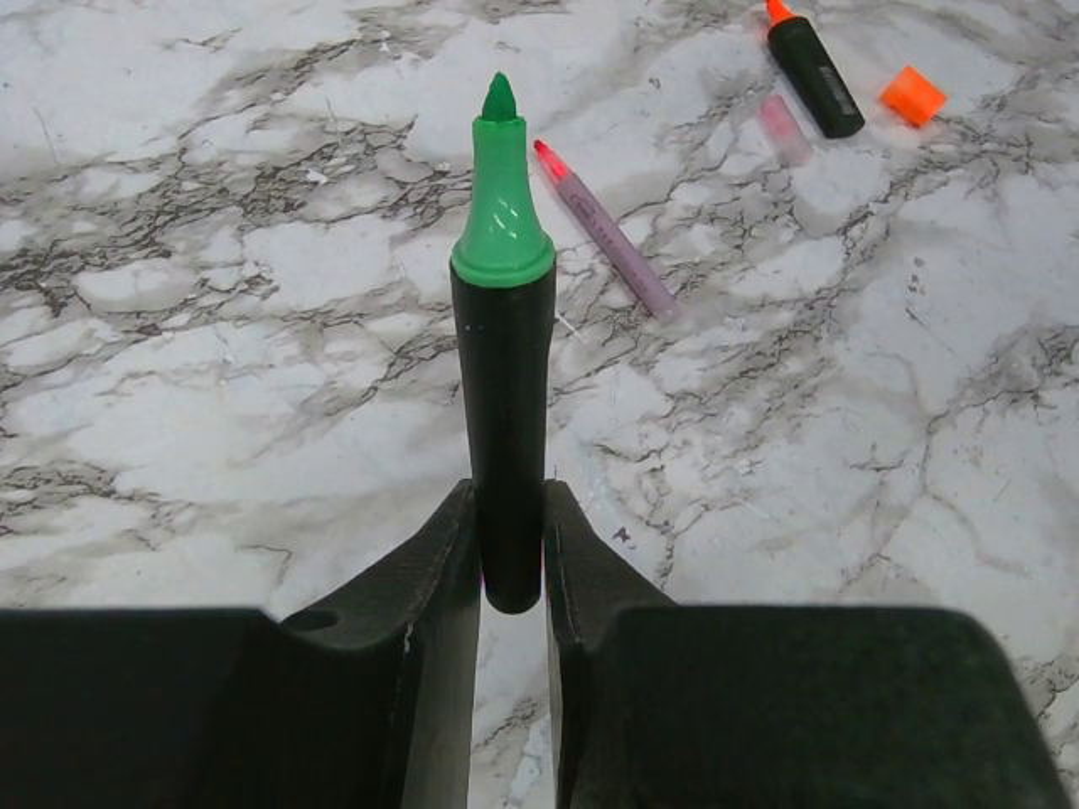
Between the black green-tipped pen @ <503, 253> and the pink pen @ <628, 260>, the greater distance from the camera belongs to the pink pen.
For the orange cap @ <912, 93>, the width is 3.0 cm.
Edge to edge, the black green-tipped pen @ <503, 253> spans 1.4 cm.
